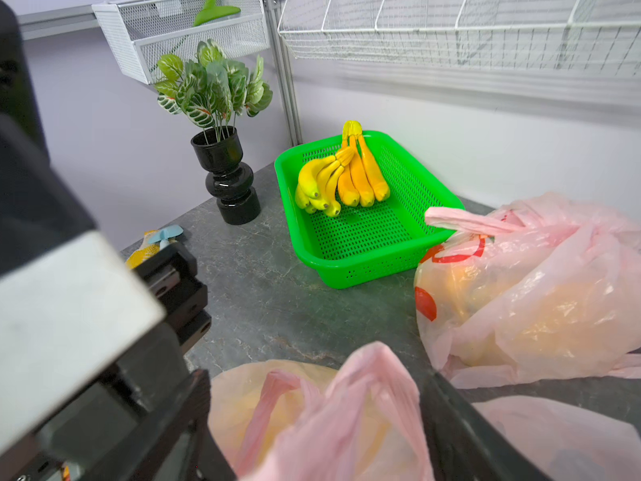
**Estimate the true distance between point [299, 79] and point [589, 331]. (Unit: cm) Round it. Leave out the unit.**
78

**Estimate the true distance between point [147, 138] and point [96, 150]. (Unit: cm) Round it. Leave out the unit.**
10

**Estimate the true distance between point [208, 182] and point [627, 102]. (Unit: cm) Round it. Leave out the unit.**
68

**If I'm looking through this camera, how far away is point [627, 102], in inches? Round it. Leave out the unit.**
15

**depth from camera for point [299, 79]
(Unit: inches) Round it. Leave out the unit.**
30

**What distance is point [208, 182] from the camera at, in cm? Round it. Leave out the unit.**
56

